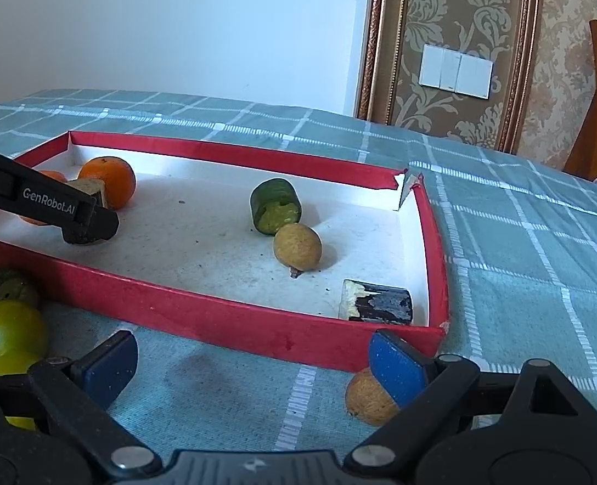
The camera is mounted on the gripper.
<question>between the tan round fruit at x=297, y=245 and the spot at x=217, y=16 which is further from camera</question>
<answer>spot at x=217, y=16</answer>
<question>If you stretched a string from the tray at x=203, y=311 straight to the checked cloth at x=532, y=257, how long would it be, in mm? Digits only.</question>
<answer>280</answer>
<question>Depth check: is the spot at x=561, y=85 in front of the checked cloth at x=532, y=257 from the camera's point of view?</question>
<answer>no</answer>
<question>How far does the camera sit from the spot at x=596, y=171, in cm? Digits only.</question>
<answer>82</answer>
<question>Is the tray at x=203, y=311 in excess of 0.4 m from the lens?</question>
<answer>no</answer>
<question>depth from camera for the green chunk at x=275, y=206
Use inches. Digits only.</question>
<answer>10</answer>
